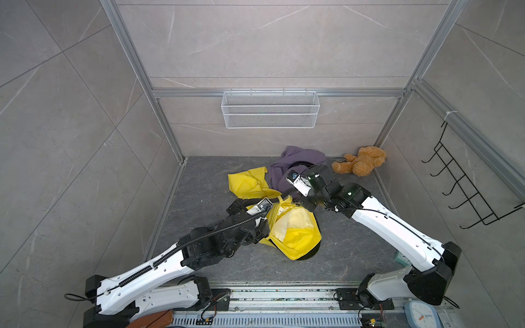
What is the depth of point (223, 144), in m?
1.189
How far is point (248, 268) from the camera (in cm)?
82.8
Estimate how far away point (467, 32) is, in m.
0.683
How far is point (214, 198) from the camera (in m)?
1.047
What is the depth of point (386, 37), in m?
0.782
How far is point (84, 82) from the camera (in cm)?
60.9
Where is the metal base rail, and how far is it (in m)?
(252, 304), 0.743 m
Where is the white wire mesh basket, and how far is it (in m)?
(237, 112), 0.954 m
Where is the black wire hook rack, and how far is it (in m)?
(486, 216), 0.591 m
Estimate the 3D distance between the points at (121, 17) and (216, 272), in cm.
102.9
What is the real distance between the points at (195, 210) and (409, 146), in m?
1.093
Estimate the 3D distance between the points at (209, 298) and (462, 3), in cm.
131.8
